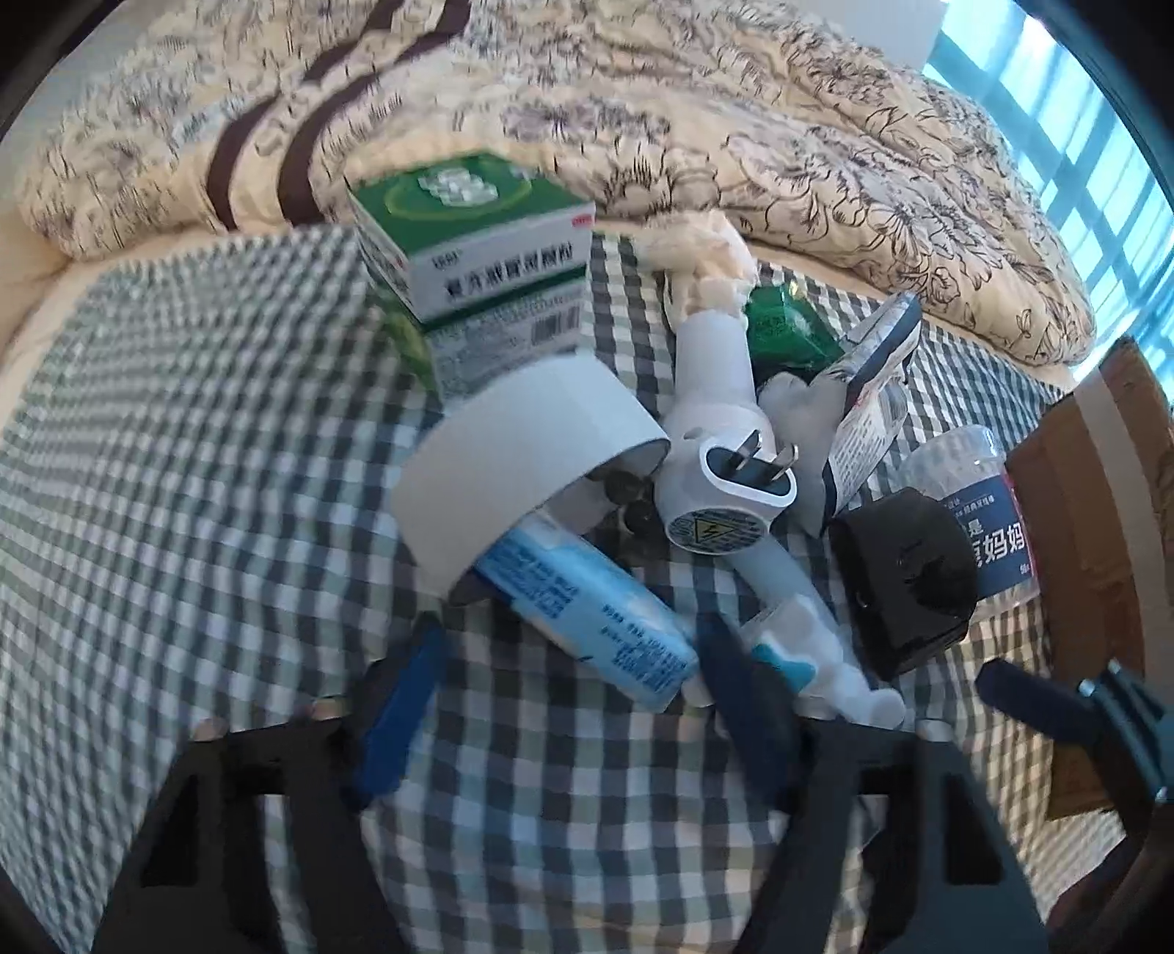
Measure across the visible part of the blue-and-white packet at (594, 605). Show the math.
Physical span ≈ 2.5 cm
Edges: (561, 649), (622, 568)
Apparent span = √((622 − 561)² + (649 − 568)²) = 101 px
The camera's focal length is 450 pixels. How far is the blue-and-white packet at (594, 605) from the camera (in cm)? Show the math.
Depth = focal length × physical span / apparent span = 450 × 2.5 / 101 = 11.1 cm
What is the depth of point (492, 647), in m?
0.14
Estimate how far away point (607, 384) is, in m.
0.11
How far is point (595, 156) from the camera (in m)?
0.23
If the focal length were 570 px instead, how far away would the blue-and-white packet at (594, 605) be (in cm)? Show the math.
Depth = focal length × physical span / apparent span = 570 × 2.5 / 101 = 14.1 cm
